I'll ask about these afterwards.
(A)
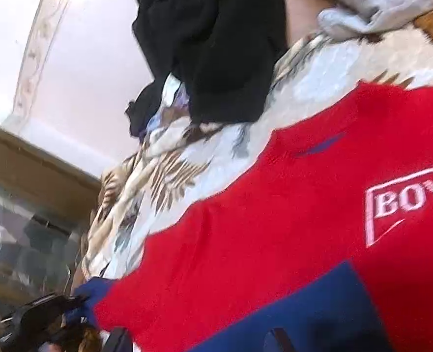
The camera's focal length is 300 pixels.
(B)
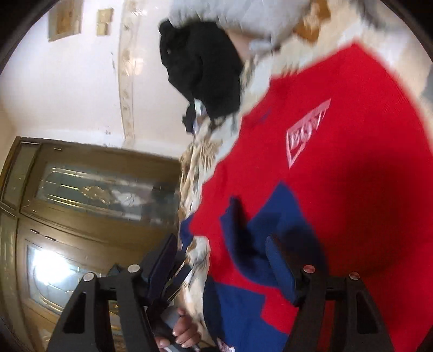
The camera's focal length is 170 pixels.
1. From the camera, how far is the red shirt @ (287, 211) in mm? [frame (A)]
247 mm or so.
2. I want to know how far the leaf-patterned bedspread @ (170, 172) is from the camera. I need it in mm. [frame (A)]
I'd say 520 mm.
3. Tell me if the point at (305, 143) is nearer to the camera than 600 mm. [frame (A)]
Yes
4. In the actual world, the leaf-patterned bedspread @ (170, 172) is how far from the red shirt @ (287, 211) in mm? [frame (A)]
Around 309 mm, point to point.
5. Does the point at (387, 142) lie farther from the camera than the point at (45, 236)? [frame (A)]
No
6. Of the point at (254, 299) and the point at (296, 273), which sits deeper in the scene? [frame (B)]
It's the point at (254, 299).
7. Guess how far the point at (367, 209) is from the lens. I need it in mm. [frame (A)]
That's 186 mm.
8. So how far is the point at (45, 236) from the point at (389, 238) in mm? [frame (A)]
1176 mm or so.
